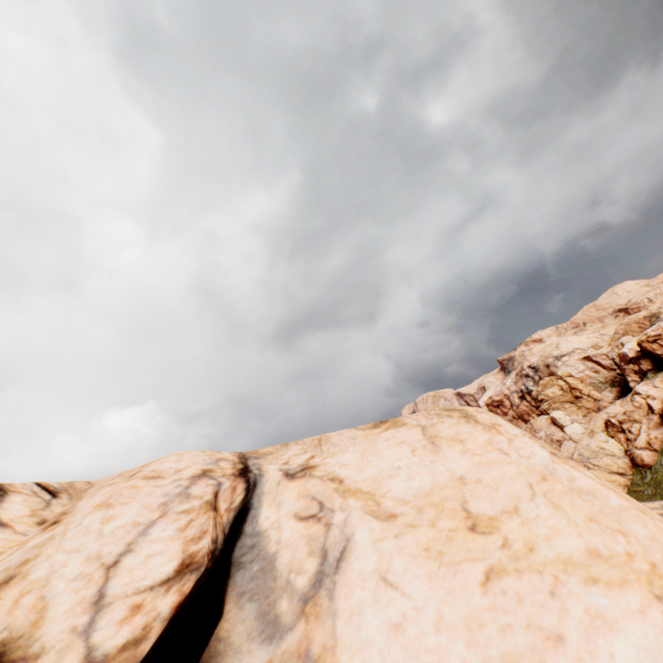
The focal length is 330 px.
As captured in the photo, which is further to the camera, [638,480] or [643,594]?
[638,480]

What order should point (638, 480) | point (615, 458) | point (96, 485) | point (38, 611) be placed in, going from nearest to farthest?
point (38, 611) < point (96, 485) < point (638, 480) < point (615, 458)

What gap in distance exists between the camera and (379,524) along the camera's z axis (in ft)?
18.2

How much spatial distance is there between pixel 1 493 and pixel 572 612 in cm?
818

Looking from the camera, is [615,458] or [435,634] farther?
[615,458]

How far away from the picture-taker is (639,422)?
3325 cm

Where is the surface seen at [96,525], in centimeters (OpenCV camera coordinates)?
(-311, 257, 439)

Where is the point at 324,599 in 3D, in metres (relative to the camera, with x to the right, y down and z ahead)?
(-0.09, 3.72, 4.61)

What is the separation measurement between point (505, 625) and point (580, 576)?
1.43 meters

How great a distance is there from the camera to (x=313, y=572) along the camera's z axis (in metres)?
4.94

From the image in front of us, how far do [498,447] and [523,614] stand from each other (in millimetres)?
3695

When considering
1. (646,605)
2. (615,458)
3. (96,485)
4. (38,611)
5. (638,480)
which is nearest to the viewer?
(38,611)

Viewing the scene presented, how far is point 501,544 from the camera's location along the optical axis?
17.0 ft

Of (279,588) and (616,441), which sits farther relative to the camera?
(616,441)

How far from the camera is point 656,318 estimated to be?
38.5 meters

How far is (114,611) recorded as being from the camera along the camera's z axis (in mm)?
3662

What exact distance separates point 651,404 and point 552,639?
4118cm

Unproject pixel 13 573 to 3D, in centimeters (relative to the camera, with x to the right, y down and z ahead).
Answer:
(-340, 259, 355)

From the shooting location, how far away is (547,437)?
42.2m

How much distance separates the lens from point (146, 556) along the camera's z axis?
169 inches

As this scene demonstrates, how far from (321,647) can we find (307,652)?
182 mm

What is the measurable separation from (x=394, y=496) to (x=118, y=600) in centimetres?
423

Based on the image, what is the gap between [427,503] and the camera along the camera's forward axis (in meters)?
5.89
